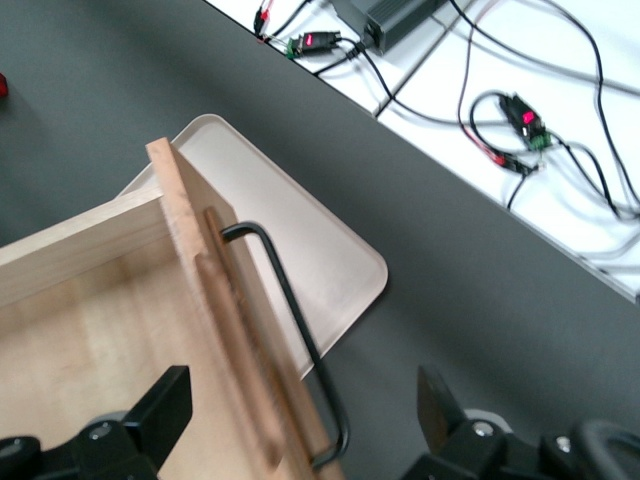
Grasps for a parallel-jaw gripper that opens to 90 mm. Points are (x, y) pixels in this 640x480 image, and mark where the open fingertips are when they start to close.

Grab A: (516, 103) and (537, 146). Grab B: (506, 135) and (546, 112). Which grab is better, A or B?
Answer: B

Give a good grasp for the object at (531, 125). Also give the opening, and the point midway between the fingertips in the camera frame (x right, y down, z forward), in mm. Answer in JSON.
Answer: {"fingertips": [[500, 127], [552, 117]], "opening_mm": 72, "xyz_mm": [279, -163, 528]}

